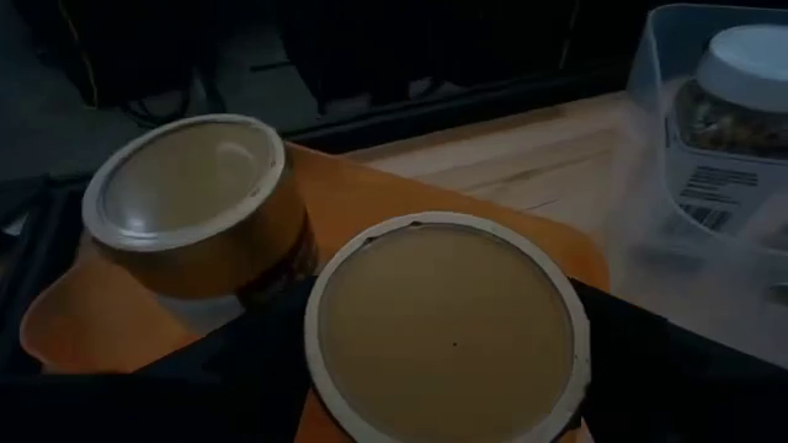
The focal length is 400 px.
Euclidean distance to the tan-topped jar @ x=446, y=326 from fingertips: 2.7 cm
